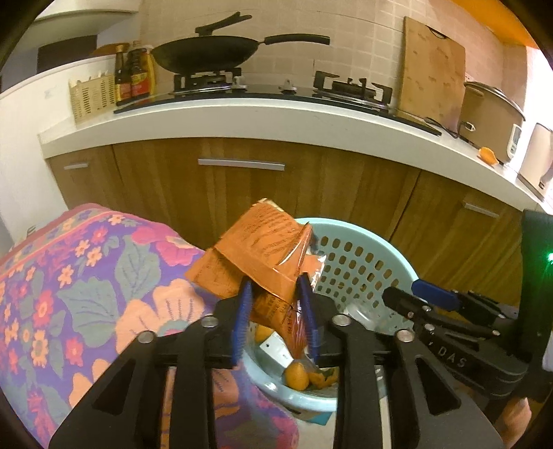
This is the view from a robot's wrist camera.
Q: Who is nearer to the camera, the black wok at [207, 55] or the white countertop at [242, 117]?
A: The white countertop
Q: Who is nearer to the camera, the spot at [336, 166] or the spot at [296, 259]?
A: The spot at [296, 259]
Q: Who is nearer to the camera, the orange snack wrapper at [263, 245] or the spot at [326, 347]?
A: The spot at [326, 347]
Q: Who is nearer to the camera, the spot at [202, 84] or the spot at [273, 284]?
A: The spot at [273, 284]
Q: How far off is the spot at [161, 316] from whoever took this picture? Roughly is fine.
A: Approximately 14 cm
